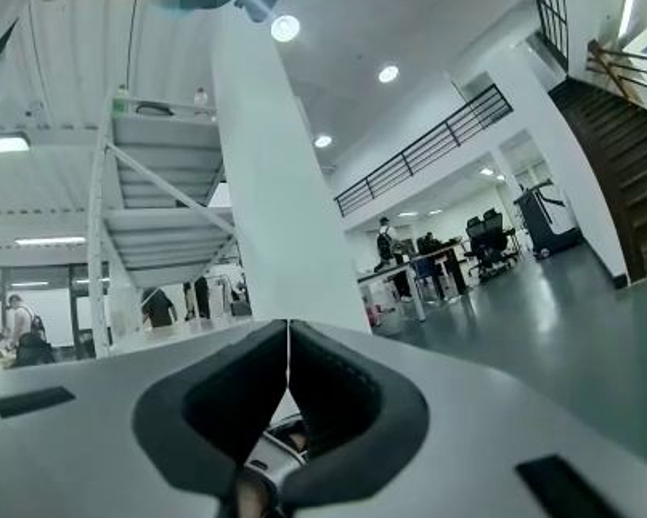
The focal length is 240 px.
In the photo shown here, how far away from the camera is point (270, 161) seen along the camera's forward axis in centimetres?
63.8

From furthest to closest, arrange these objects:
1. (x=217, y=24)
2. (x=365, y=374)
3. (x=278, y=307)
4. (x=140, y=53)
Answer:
(x=140, y=53)
(x=217, y=24)
(x=278, y=307)
(x=365, y=374)

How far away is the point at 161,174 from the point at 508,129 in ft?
19.349

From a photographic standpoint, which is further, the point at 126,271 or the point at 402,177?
the point at 402,177

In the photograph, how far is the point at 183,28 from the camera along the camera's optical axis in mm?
986

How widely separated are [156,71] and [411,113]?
19.165 ft

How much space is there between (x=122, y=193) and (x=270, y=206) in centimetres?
114.8

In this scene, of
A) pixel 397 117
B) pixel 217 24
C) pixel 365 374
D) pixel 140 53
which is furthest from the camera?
pixel 397 117

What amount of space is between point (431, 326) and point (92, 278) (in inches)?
109.04

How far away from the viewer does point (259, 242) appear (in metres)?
0.632

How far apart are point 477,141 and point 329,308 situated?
572.2 cm

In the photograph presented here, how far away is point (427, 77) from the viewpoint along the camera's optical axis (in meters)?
4.664

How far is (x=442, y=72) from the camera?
14.544 feet

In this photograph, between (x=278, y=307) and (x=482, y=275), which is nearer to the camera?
(x=278, y=307)

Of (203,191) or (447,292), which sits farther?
(447,292)

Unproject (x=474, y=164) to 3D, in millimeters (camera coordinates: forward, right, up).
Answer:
(4719, 3391, 1915)

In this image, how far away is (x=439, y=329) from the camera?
7.720 ft

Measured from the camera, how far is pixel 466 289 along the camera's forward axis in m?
3.552

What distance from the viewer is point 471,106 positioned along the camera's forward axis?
4392 mm

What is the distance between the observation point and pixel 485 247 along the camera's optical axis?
4.047 m

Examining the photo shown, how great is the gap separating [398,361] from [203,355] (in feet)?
0.216

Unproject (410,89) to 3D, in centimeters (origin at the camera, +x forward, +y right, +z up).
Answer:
(507.4, 235.0, 415.7)

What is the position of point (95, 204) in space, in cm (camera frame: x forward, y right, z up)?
(50.5, -64.8, 12.3)
